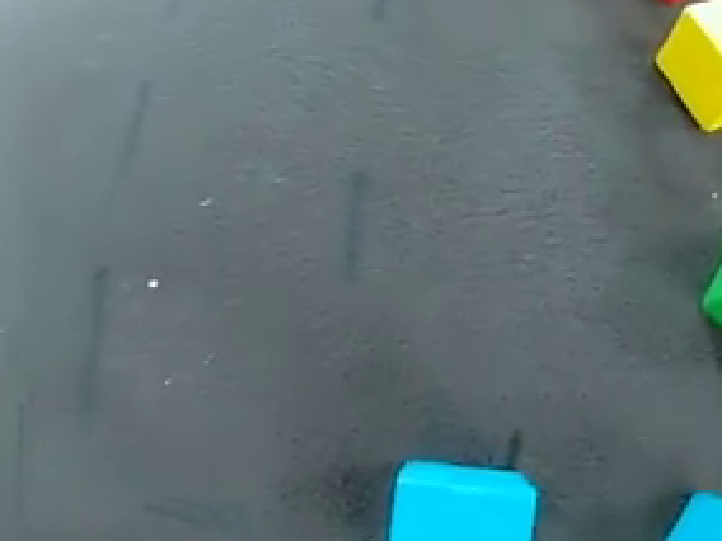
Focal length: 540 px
Query: Camera distance of the desk at pixel [235, 217] in inches?
Result: Around 6.4 inches.
Query: Where along the depth axis is the blue cube at pixel [461, 539], counting from the camera in inches?
Result: I'd say 4.0 inches.
Query: what depth is the spot at pixel [278, 181] at
Use inches.
Result: I'd say 6.4 inches.
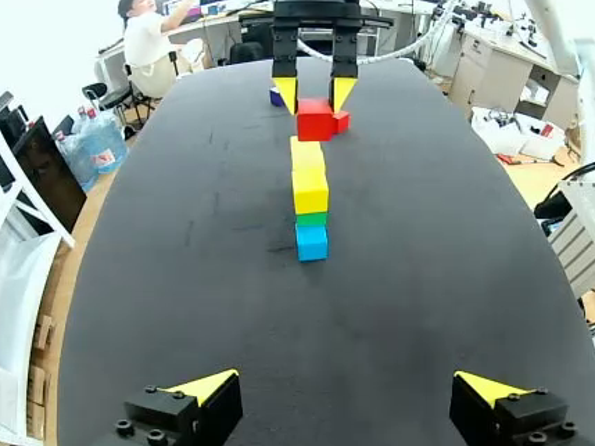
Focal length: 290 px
Query: Camera distance of the red cube at pixel [315, 121] in inches?
Result: Around 9.7 inches.
Query: Where along the depth axis is the spot at pixel [211, 83], counting from the camera in inches?
Result: I'd say 26.9 inches.
Query: what depth is the spot at pixel [326, 22] at
Use inches.
Result: I'd say 8.8 inches.
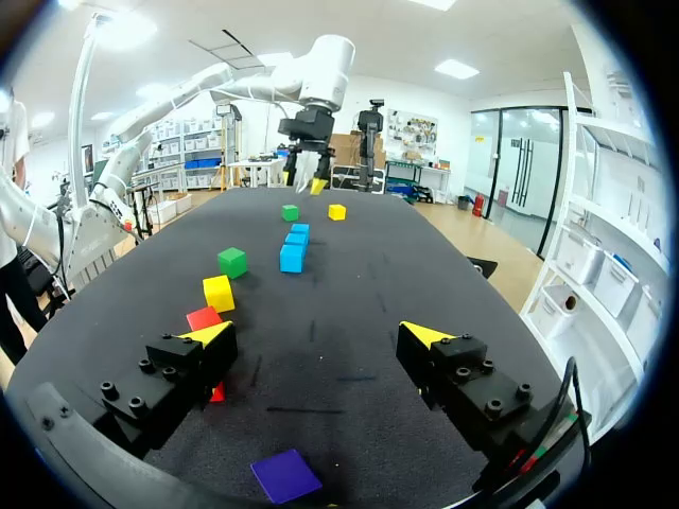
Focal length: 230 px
Query: Camera distance of the spot at pixel [181, 302] in inches?
Result: Around 9.2 inches.
Query: Where along the depth axis is the spot at pixel [464, 77], counting from the camera in inches?
Result: I'd say 103.2 inches.
Query: what depth is the spot at pixel [201, 128] at
Use inches.
Result: I'd say 148.4 inches.
